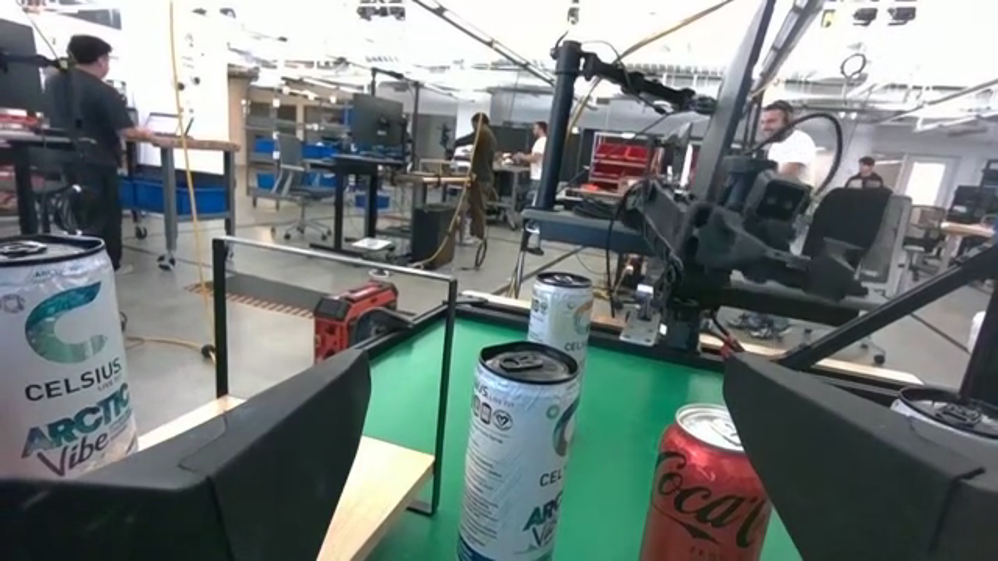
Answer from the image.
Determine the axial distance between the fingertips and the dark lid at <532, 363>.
In the pointing direction, the distance still to close between the jaws and the dark lid at <532, 363> is 14.0 cm.

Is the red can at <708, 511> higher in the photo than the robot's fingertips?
No.

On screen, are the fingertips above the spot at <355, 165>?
No.

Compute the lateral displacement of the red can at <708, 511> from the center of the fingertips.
Lining my fingers up with the red can at <708, 511> takes a sideways move of 9.7 cm right.

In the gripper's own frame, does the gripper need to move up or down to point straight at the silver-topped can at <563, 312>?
In the end effector's frame, pointing straight at the silver-topped can at <563, 312> requires the gripper to move down.

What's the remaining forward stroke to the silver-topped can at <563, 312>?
Ignoring sideways offset, the silver-topped can at <563, 312> is ahead of the fingertips along the tool axis by 29.2 cm.

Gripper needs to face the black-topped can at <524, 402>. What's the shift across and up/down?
In the plane perpendicular to the gripper's axis, the tool must move to align with the black-topped can at <524, 402> by 0.0 cm left and 8.2 cm down.

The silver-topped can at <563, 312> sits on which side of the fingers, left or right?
To reach the silver-topped can at <563, 312>, the hand has to go right.

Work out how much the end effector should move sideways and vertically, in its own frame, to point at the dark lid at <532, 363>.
The alignment correction needed for the dark lid at <532, 363> in the end effector's frame is 0.5 cm right and 7.4 cm down.

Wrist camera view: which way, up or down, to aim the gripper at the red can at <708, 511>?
The gripper, to aim squarely at the red can at <708, 511>, must move in the image down.

